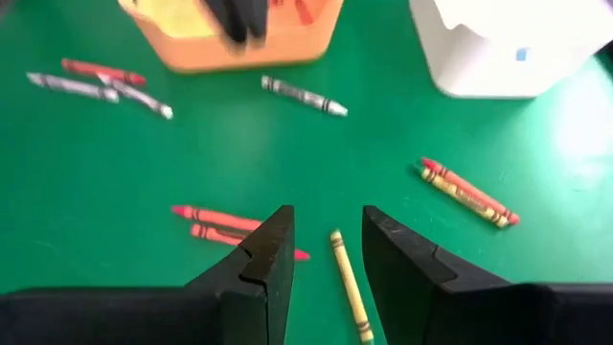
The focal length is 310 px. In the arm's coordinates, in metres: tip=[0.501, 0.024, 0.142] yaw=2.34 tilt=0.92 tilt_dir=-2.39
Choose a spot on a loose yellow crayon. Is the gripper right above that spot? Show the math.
Loose yellow crayon: pixel (350, 284)
Where the gripper would land: (316, 296)
Offset right in the image ≈ 0.025 m
Offset up in the image ≈ 0.007 m
Image right, in the arm's axes = (cos(yaw), sin(yaw)) = (cos(2.34), sin(2.34)) = (-0.696, 0.718)
Image up, in the arm's axes = (-sin(yaw), cos(yaw)) = (-0.718, -0.696)
Move = offset right × image right + offset up × image up = 0.025 × (-0.696, 0.718) + 0.007 × (-0.718, -0.696) = (-0.022, 0.013) m
Target = tip + move = (0.501, 0.024) + (-0.022, 0.013) = (0.479, 0.037) m
Length of the move = √((-0.022)² + 0.013²) = 0.026 m
Lined up (within 0.02 m)? 0.026 ≥ 0.02, so no
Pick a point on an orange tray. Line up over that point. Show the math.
Orange tray: pixel (213, 56)
Where the gripper would land: (316, 296)
Offset right in the image ≈ -0.098 m
Offset up in the image ≈ 0.214 m
Image right, in the arm's axes = (cos(yaw), sin(yaw)) = (cos(2.34), sin(2.34)) = (-0.696, 0.718)
Image up, in the arm's axes = (-sin(yaw), cos(yaw)) = (-0.718, -0.696)
Move = offset right × image right + offset up × image up = -0.098 × (-0.696, 0.718) + 0.214 × (-0.718, -0.696) = (-0.085, -0.219) m
Target = tip + move = (0.501, 0.024) + (-0.085, -0.219) = (0.416, -0.195) m
Length of the move = √((-0.085)² + (-0.219)²) = 0.235 m
Lined up before moving (within 0.02 m)? 0.235 ≥ 0.02, so no
